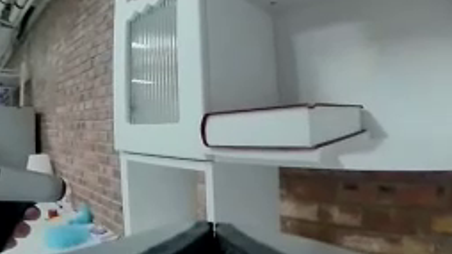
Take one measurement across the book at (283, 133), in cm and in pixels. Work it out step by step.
Physical span ≈ 5.6 cm
Endpoints: (283, 105), (283, 151)
Span in pixels = 151 - 105 = 46 px
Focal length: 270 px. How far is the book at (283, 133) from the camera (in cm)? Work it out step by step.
Distance = focal length × physical span / span in pixels = 270 × 5.6 / 46 = 32.9 cm
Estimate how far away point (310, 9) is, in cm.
56.8
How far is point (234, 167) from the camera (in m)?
0.465
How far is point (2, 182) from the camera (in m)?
0.188
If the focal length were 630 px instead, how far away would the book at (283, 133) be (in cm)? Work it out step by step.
Distance = focal length × physical span / span in pixels = 630 × 5.6 / 46 = 76.7 cm
